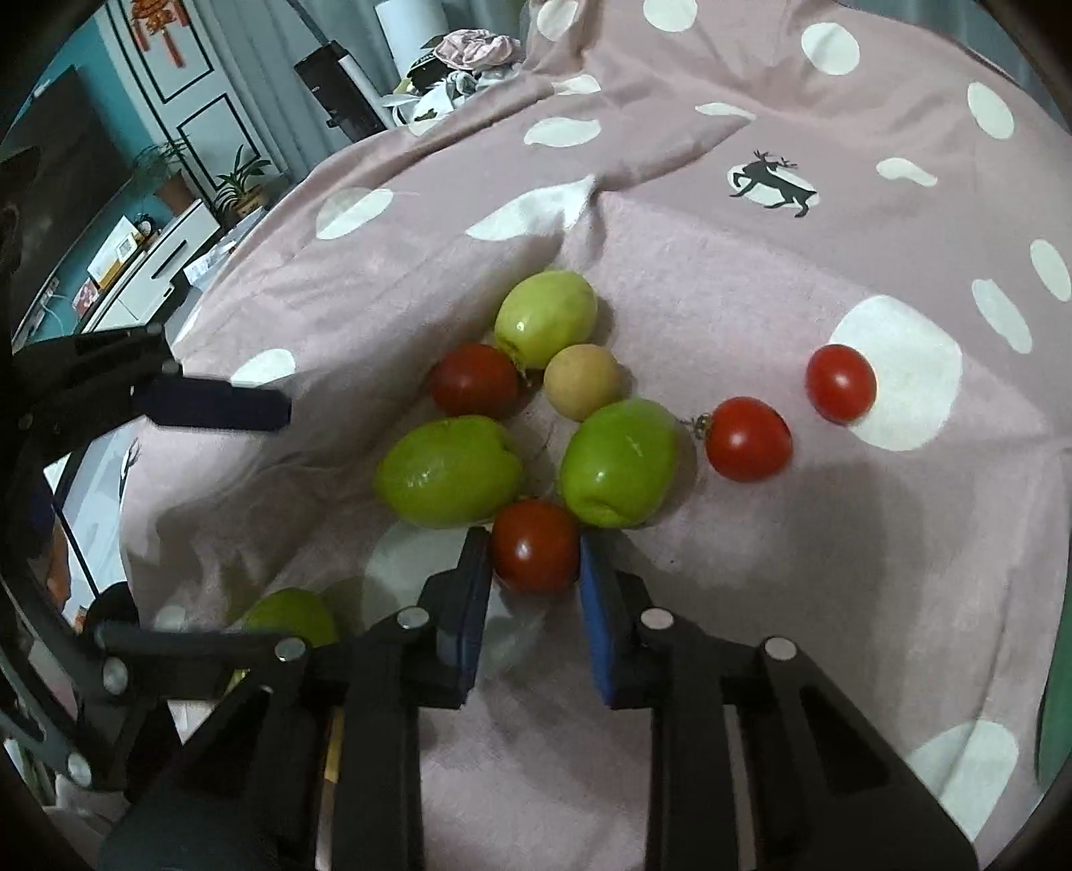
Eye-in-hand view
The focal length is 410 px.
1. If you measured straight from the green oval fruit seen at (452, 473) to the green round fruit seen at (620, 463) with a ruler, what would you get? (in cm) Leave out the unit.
4.6
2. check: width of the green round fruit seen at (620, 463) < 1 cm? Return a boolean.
false
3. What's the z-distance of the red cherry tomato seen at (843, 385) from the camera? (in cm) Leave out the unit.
11.1
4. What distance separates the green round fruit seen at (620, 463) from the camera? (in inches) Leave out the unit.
4.1
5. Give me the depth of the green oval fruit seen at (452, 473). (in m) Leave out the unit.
0.112
